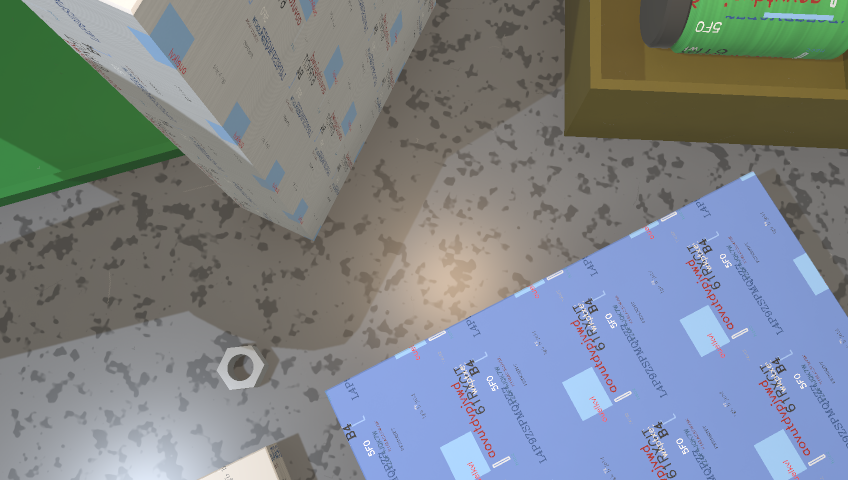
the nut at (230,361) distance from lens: 41.2 cm
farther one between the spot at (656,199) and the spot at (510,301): the spot at (656,199)
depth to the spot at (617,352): 36.9 cm
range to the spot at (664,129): 43.3 cm
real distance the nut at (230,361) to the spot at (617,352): 23.3 cm
